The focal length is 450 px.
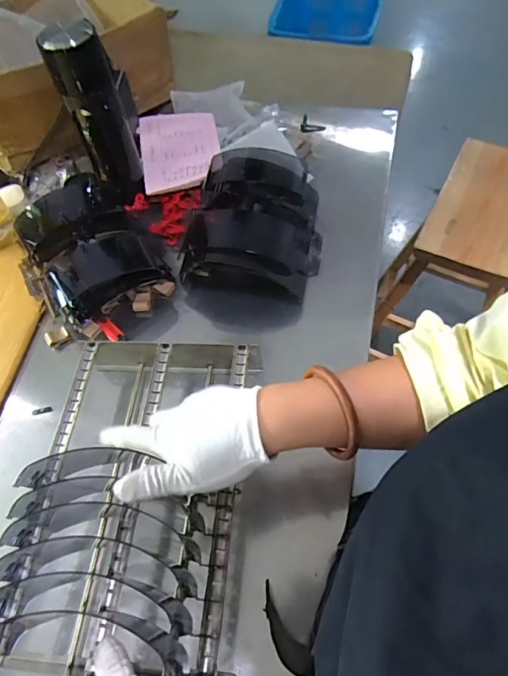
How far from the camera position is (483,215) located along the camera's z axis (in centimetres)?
87.1

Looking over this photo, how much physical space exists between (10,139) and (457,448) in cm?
76.4

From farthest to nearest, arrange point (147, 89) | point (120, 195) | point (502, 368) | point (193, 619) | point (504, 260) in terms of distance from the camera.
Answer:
point (147, 89)
point (504, 260)
point (120, 195)
point (193, 619)
point (502, 368)

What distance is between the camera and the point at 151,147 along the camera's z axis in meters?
0.738

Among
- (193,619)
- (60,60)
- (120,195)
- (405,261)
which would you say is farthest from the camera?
(405,261)

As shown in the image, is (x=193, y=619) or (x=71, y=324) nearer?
(x=193, y=619)

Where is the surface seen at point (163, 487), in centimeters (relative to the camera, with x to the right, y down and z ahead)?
(-6.8, 11.3, 33.7)

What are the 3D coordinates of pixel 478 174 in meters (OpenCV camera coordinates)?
(0.458, -0.334, 0.916)

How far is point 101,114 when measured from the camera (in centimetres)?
62.1

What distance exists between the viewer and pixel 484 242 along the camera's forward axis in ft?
2.749

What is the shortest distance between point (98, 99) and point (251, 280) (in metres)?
0.324

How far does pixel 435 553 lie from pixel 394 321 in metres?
0.916

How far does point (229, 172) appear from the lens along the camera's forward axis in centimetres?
62.0

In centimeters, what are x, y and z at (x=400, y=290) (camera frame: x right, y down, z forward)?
(32.6, -10.4, 99.6)

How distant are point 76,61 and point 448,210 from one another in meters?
0.679

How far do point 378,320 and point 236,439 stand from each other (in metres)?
0.805

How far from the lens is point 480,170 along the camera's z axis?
92.3 centimetres

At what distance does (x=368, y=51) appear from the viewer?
1425mm

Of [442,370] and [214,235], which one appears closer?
[442,370]

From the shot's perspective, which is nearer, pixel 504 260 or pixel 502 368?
pixel 502 368

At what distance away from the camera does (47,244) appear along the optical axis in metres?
0.638

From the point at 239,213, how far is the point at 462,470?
46.4 centimetres

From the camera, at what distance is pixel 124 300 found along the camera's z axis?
621mm
